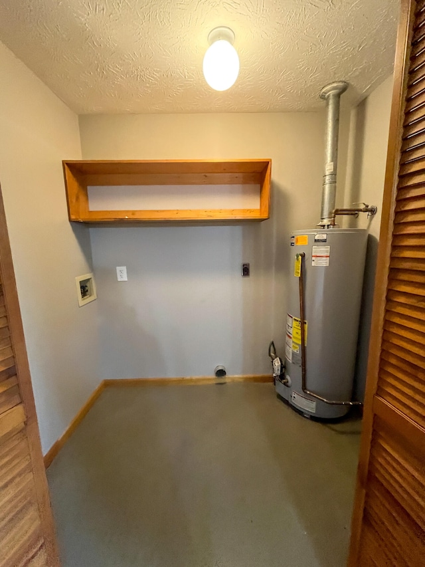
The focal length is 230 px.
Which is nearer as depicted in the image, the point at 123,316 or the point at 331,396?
the point at 331,396

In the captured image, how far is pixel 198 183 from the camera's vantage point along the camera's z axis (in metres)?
1.91

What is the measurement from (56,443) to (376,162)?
2.93 meters

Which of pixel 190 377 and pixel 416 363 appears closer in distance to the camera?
pixel 416 363

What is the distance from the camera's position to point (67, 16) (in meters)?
1.03

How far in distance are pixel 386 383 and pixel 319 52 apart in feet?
5.44

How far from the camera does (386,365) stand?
688 millimetres

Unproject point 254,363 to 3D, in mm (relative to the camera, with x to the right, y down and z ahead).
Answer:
(408, 789, 2242)

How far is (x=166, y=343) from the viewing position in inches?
85.9

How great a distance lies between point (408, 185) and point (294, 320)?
1.27m

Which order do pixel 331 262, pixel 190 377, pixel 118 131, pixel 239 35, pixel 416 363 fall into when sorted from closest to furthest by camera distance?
pixel 416 363
pixel 239 35
pixel 331 262
pixel 118 131
pixel 190 377

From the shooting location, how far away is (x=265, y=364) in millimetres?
2242

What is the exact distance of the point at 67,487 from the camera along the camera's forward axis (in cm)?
130

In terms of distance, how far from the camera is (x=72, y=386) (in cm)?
171

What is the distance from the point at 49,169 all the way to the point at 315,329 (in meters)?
2.11

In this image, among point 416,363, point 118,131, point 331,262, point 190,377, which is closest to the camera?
point 416,363

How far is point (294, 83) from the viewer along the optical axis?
1491mm

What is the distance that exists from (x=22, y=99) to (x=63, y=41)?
39 centimetres

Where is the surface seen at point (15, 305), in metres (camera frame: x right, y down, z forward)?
(-0.59, 0.07, 0.68)

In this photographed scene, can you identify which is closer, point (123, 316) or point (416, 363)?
point (416, 363)

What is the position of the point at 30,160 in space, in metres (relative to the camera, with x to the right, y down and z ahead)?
(-1.06, -0.71, 1.33)

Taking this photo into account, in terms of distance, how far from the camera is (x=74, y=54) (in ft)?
4.05

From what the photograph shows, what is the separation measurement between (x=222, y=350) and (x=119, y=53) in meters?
2.21
